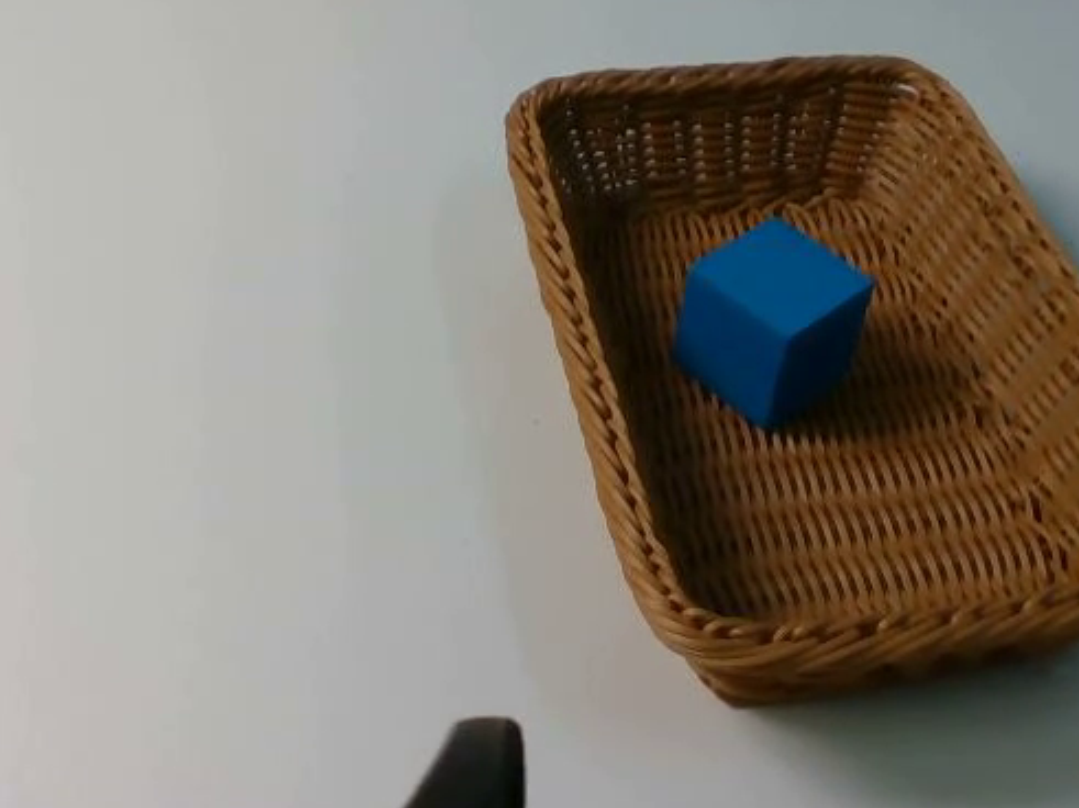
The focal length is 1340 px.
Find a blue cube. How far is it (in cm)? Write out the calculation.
Location: (768, 321)
Endpoints: (717, 394), (821, 245)
Apparent size = √((821 − 717)² + (394 − 245)²) = 182 px
Real size ≈ 7.0 cm
Distance from the camera = focal length × real size ÷ apparent size = 1340 × 7.0 ÷ 182 = 51.5 cm
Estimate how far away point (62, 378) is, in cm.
53.5
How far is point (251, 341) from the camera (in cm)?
55.5
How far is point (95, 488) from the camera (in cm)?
49.9
